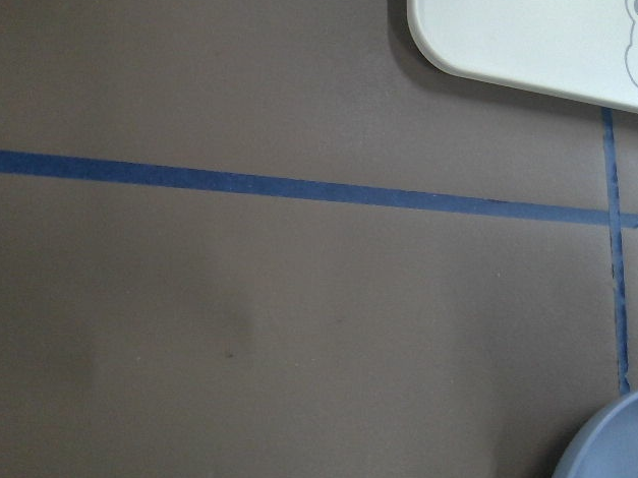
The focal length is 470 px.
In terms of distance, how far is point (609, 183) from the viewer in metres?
0.319

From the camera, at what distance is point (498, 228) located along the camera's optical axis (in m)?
0.283

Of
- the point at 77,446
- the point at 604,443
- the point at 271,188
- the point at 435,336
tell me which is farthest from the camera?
the point at 604,443

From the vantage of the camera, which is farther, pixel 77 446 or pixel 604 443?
pixel 604 443

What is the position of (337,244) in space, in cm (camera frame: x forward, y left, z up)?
(24.6, -1.0, -0.3)

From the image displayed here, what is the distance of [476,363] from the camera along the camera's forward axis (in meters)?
0.269

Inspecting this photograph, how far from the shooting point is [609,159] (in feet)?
1.053

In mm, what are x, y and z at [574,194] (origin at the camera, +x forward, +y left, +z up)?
(307, -166, 29)

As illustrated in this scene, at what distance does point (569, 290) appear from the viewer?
0.298m

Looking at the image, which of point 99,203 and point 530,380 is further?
point 530,380

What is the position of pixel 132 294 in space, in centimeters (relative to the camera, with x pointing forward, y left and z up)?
(21.0, 8.2, -2.5)

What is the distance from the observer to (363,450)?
24.0 centimetres

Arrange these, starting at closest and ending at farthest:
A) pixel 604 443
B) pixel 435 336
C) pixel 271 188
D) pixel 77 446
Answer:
pixel 77 446
pixel 271 188
pixel 435 336
pixel 604 443

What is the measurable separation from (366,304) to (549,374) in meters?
0.130

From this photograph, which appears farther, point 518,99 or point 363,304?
point 518,99

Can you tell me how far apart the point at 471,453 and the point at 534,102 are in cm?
21.7

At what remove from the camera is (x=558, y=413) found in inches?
11.19

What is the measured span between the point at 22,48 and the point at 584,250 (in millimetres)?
329

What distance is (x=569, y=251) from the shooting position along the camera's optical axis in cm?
30.1

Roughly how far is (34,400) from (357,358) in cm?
14.6

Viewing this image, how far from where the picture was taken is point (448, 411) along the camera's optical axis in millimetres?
259

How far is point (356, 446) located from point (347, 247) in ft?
0.331

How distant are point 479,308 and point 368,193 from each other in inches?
3.70
